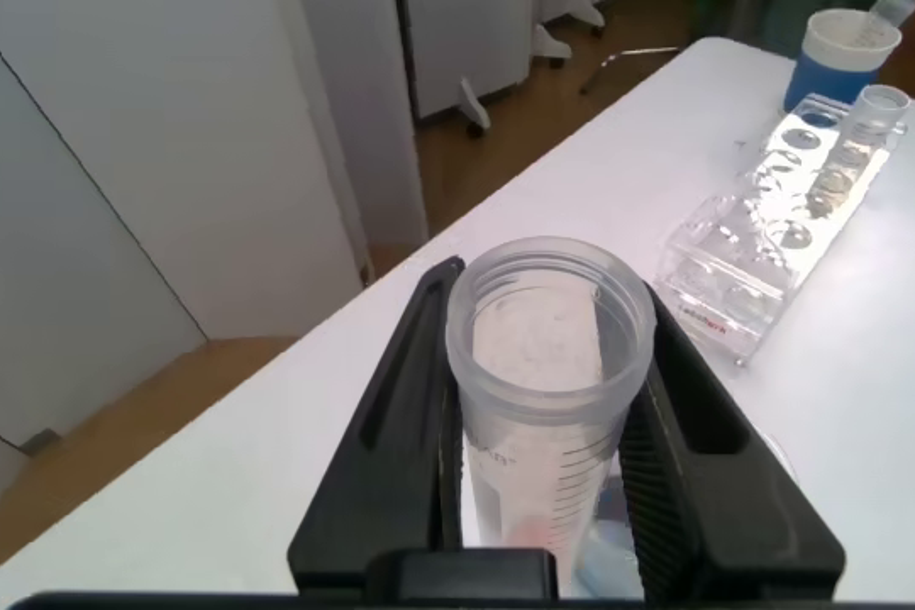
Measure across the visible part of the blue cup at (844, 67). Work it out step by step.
Real span ≈ 6.9 cm
Opposite edges: (800, 53), (874, 77)
Apparent span = √((874 − 800)² + (77 − 53)²) = 78 px
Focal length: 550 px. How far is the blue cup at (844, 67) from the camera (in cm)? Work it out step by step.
Depth = focal length × real span ÷ apparent span = 550 × 6.9 ÷ 78 = 48.7 cm
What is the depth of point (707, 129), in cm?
55.0
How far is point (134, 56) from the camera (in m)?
0.747
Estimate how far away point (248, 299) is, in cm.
115.1
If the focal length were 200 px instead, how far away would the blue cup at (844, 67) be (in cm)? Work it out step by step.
Depth = focal length × real span ÷ apparent span = 200 × 6.9 ÷ 78 = 17.7 cm
